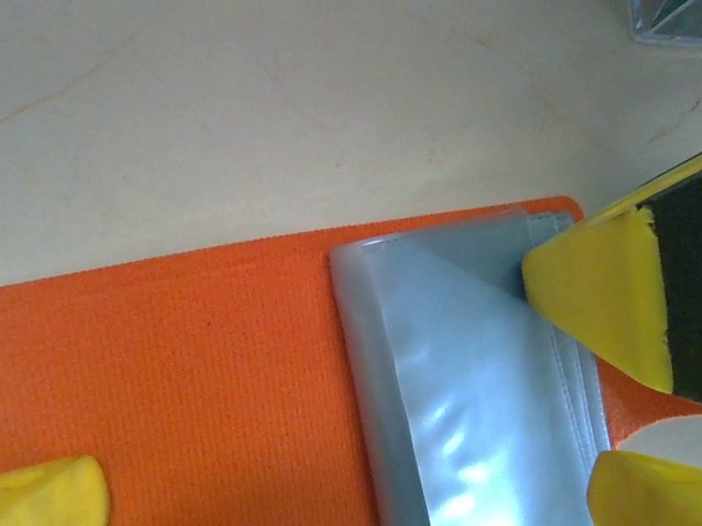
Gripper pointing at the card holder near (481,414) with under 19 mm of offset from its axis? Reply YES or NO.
NO.
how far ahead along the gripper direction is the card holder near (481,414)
22 mm.
